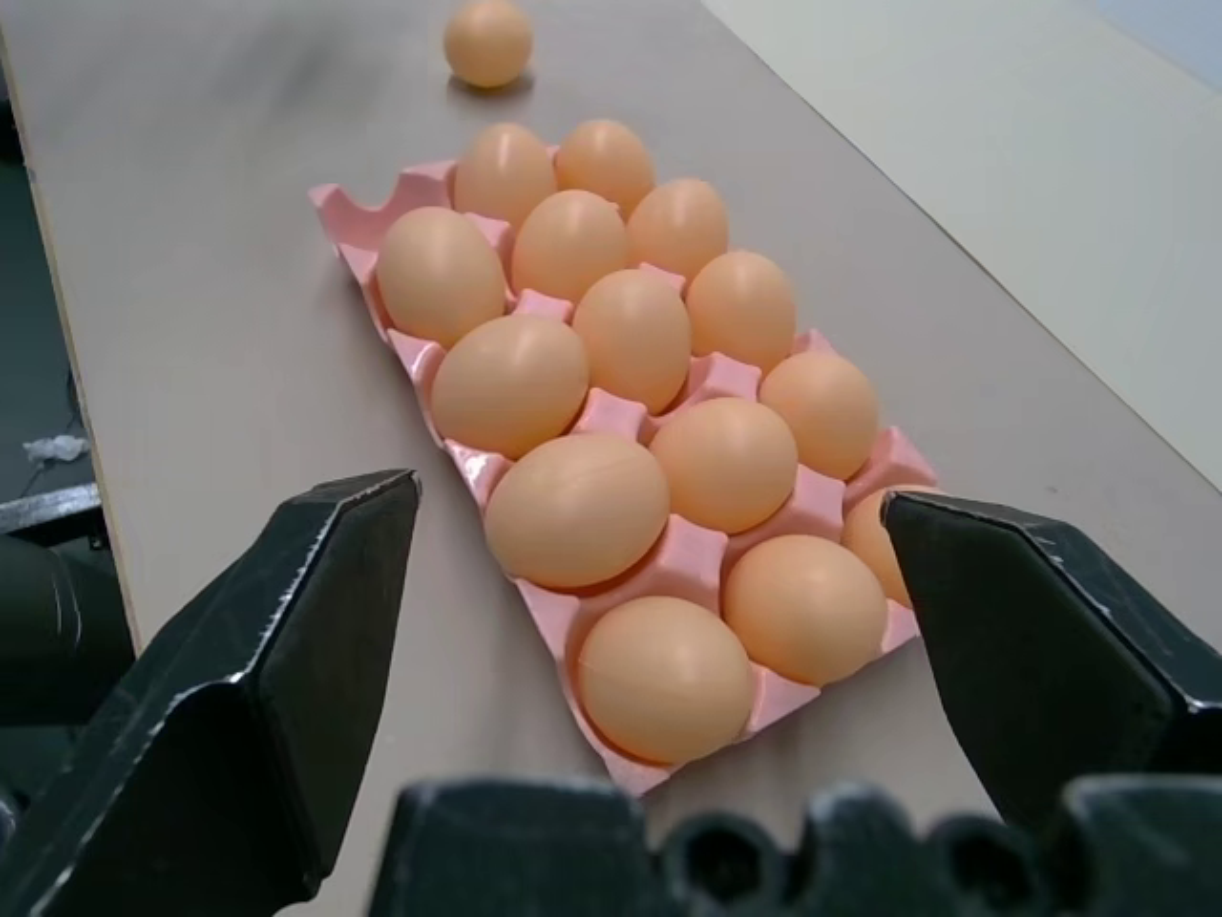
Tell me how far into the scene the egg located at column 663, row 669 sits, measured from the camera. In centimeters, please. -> 17.1
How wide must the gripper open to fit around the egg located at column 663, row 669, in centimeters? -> 3.9
